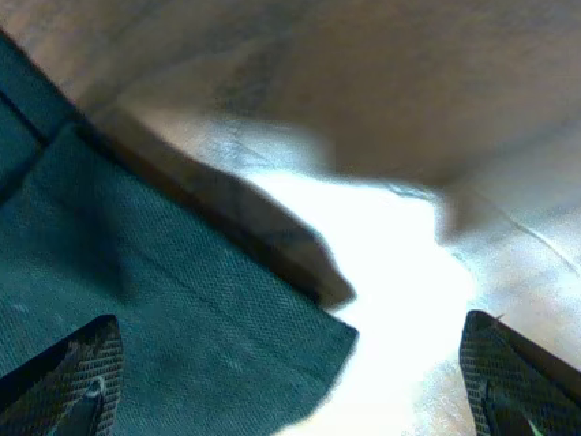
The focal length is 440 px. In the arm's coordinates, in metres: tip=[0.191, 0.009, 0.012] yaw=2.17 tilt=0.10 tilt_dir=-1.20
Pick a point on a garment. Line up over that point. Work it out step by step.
Garment: at (21, 240)
Spot straight below the gripper: (293, 306)
Offset right in the picture ≈ -0.067 m
Offset up in the picture ≈ 0.015 m
Picture right, in the arm's axes = (cos(yaw), sin(yaw)) = (cos(2.17), sin(2.17)) = (-0.564, 0.826)
Picture up, in the arm's axes = (-sin(yaw), cos(yaw)) = (-0.826, -0.564)
Move = offset right × picture right + offset up × picture up = -0.067 × (-0.564, 0.826) + 0.015 × (-0.826, -0.564) = (0.025, -0.064) m
Target = tip + move = (0.191, 0.009) + (0.025, -0.064) = (0.216, -0.055) m
Length of the move = √(0.025² + (-0.064)²) = 0.069 m
Lined up before moving (within 0.02 m)? 0.069 ≥ 0.02, so no
